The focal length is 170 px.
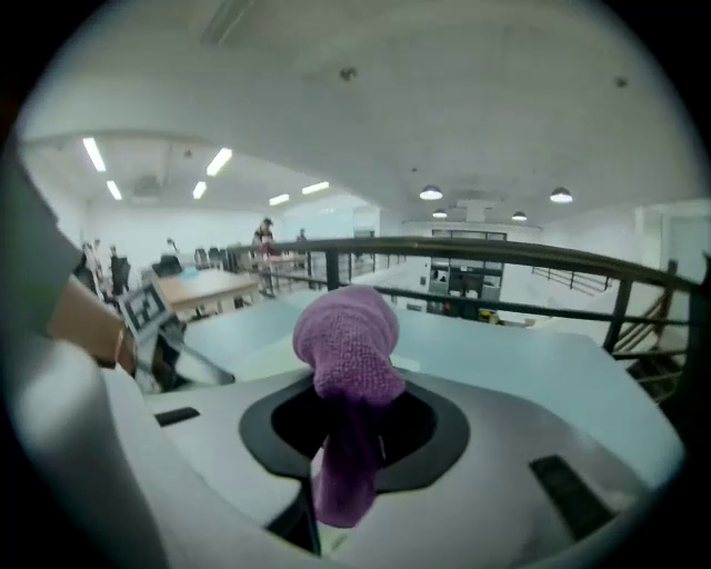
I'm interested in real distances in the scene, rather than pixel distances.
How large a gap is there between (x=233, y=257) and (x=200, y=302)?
102.2 cm

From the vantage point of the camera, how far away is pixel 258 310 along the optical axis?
577 millimetres

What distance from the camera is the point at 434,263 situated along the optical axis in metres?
6.450

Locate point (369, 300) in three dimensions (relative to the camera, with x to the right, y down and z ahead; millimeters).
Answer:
(9, 13, 109)

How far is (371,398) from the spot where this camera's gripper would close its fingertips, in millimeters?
43

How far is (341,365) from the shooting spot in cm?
6.9

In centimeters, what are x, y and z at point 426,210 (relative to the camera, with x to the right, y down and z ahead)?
(250.7, -250.7, 542.2)

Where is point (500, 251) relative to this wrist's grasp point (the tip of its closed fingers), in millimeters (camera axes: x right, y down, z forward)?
(491, -152, 346)

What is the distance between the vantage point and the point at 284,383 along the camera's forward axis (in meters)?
0.072

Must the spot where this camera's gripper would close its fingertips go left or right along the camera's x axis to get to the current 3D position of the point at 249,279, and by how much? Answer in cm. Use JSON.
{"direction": "left", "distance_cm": 78.8}

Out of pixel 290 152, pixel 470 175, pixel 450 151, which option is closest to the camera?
pixel 290 152

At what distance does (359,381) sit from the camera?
0.067 metres

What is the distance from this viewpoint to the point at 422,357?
332 mm

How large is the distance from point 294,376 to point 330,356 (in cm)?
2.9

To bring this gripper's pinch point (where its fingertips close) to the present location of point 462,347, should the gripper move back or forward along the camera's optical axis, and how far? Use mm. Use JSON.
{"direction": "forward", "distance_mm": 247}

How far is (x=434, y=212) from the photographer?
5125mm

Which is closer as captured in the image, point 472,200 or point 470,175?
point 470,175

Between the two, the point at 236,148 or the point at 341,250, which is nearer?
the point at 341,250

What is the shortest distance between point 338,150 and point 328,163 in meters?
0.319

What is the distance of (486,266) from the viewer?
5461 mm

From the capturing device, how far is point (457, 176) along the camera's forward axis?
3447mm

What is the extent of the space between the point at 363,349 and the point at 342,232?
218.30 inches

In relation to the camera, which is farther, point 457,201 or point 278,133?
point 457,201

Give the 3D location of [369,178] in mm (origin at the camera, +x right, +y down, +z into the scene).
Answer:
(325, -2364, 3487)

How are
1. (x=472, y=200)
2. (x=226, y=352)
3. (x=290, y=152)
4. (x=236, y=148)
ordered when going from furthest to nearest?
(x=472, y=200) → (x=290, y=152) → (x=236, y=148) → (x=226, y=352)

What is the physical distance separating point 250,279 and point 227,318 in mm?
741

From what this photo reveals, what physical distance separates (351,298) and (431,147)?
4075mm
